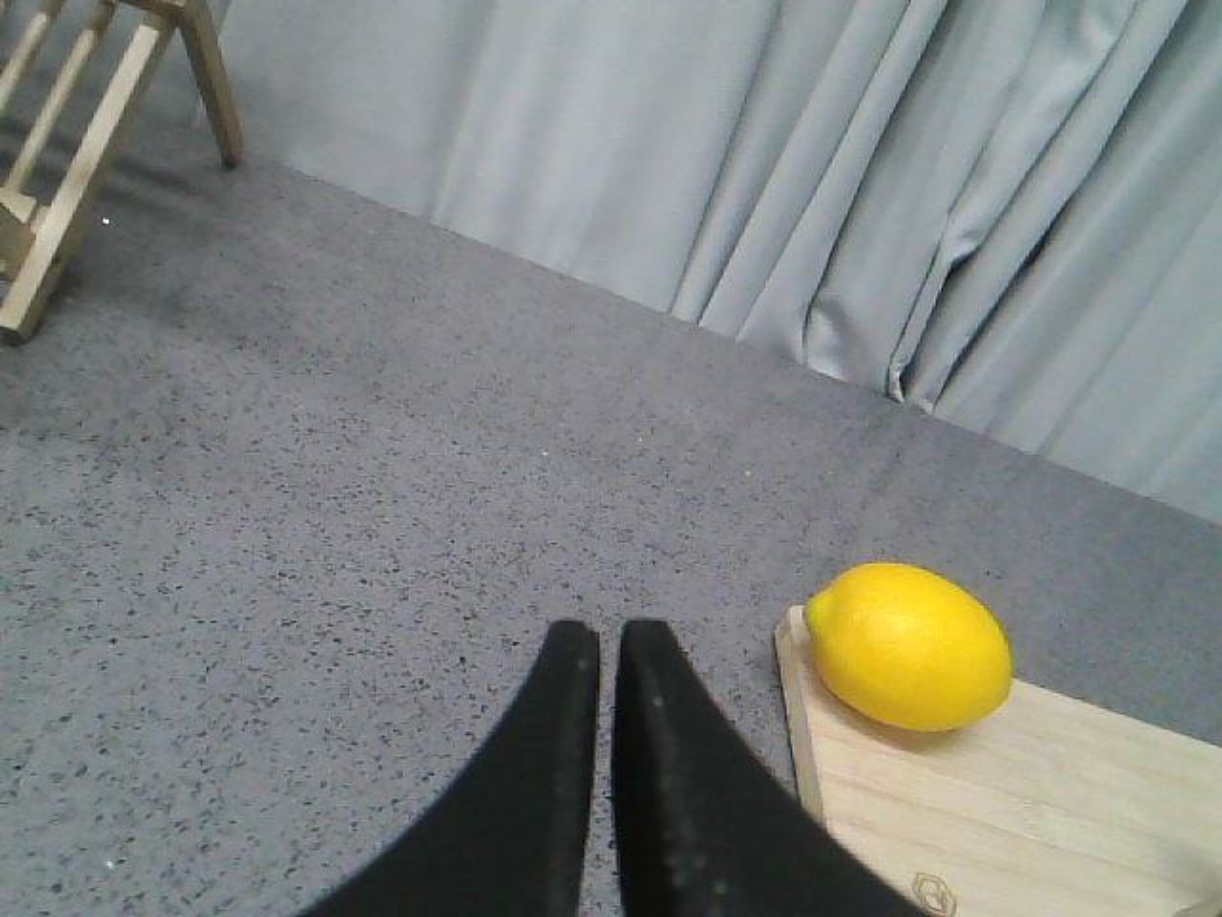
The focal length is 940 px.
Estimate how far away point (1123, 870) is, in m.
0.389
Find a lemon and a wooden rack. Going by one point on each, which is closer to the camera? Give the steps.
Lemon: at (911, 646), depth ~ 37.0 cm
Wooden rack: at (79, 176), depth ~ 43.7 cm
Depths: 37.0 < 43.7
Answer: lemon
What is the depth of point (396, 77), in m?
0.667
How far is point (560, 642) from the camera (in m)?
0.106
